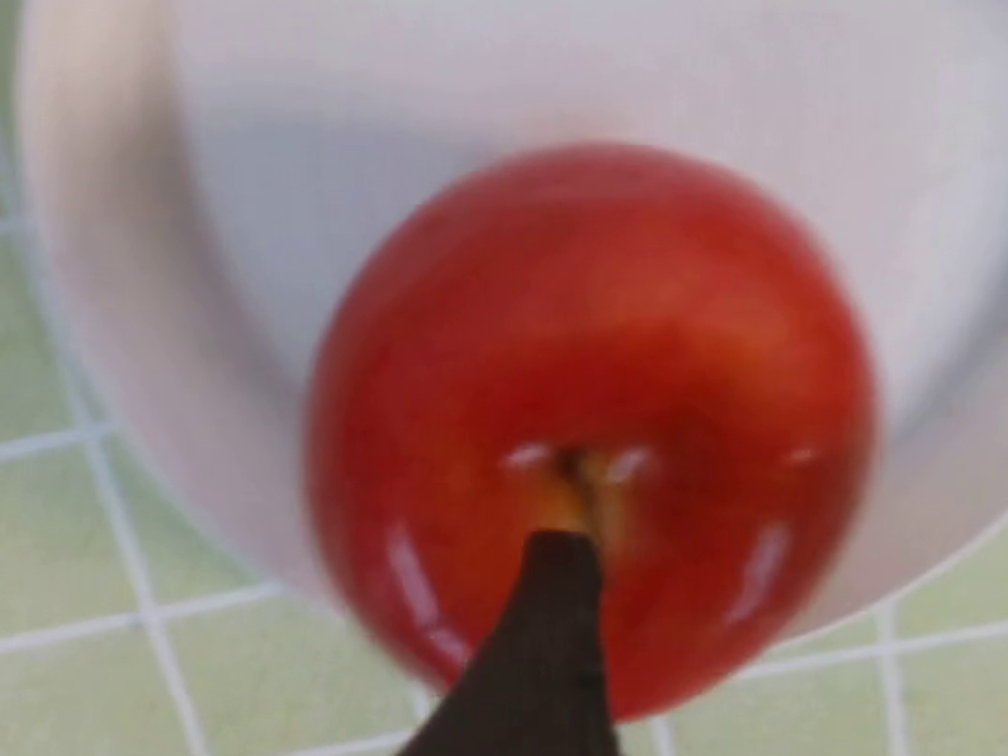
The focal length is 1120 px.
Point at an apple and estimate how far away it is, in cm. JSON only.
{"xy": [604, 344], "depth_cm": 14.9}
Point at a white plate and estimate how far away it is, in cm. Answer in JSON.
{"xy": [249, 93], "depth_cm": 19.4}
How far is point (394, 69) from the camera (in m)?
0.192
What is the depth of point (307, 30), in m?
0.190
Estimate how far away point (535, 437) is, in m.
0.150
